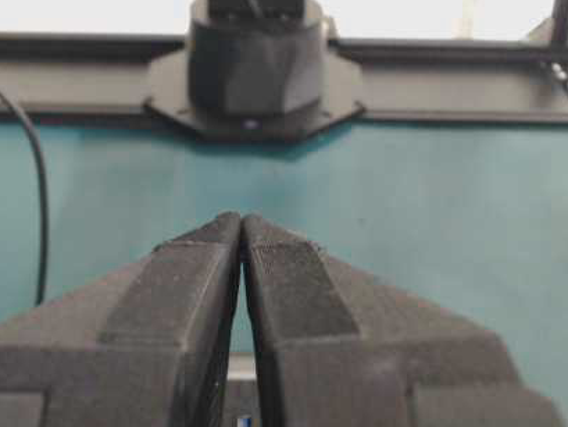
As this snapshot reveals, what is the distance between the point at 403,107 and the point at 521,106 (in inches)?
4.51

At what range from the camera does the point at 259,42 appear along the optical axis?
71.9 centimetres

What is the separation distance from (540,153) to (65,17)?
26.04 inches

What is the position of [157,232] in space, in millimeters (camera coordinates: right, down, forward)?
(-93, 14, 647)

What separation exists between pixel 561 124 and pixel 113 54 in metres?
0.45

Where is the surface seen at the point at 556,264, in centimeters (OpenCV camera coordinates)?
(19.3, 3.6, 63.1)

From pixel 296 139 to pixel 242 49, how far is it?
9.1 centimetres

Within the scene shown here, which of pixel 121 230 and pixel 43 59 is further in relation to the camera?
pixel 43 59

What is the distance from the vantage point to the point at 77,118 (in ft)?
2.56

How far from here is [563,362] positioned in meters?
0.55

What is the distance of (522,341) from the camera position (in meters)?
0.56

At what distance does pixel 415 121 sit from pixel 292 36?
0.15 m

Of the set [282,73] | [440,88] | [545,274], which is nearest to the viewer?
[545,274]

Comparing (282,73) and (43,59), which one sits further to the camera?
(43,59)

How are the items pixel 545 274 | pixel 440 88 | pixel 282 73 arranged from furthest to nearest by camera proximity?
pixel 440 88 → pixel 282 73 → pixel 545 274

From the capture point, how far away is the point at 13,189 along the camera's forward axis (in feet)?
2.28

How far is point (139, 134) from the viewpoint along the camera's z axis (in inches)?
30.53

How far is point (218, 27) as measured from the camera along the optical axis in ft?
2.36

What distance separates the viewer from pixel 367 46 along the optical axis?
924 millimetres

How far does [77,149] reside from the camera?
750mm

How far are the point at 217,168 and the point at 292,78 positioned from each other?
4.03 inches

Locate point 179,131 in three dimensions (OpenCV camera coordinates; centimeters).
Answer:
(-9.1, -7.2, 76.9)

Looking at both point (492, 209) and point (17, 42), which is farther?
point (17, 42)
